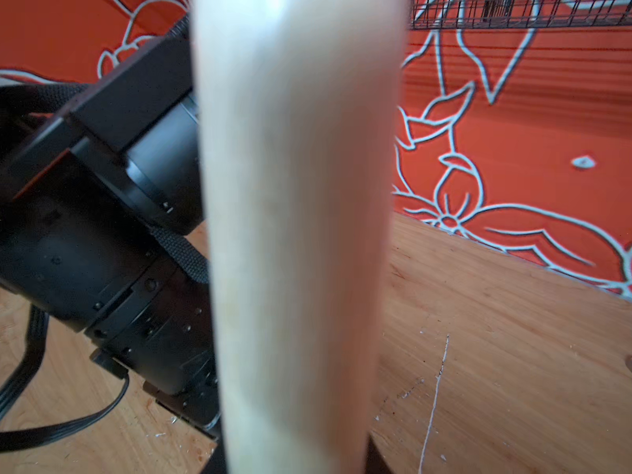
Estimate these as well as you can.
Q: what is distance of the spot at <422, 441> to the camera
Use mm.
A: About 243mm
Q: what is distance of the spot at <599, 371> to the camera
Use mm.
A: About 299mm
Q: what is distance of the spot at <473, 119> to the camera
Use mm.
A: About 404mm
